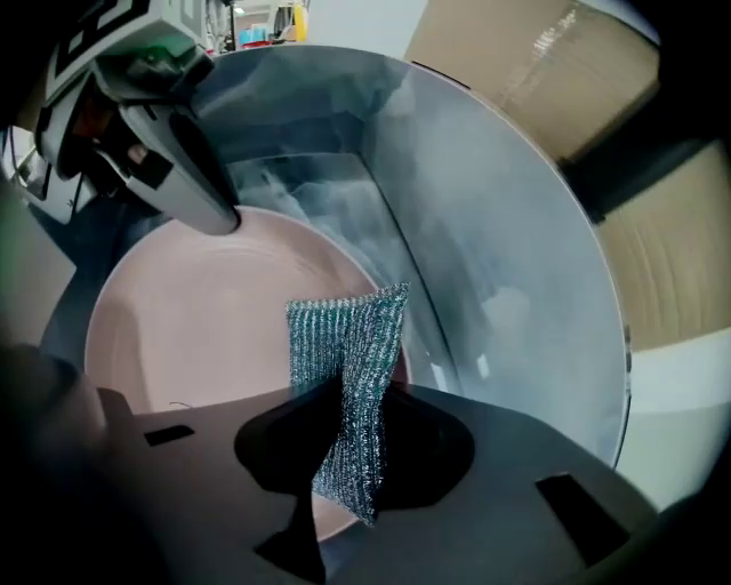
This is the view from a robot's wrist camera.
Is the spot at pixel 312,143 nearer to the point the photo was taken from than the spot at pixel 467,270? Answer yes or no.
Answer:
no
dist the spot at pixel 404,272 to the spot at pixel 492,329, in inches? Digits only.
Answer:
4
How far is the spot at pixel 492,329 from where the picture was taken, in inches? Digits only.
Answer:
4
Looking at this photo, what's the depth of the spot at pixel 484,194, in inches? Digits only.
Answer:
3
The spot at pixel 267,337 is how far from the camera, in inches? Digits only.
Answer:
4
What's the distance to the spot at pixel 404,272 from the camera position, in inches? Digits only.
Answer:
6
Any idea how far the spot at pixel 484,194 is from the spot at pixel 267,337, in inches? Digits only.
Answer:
7
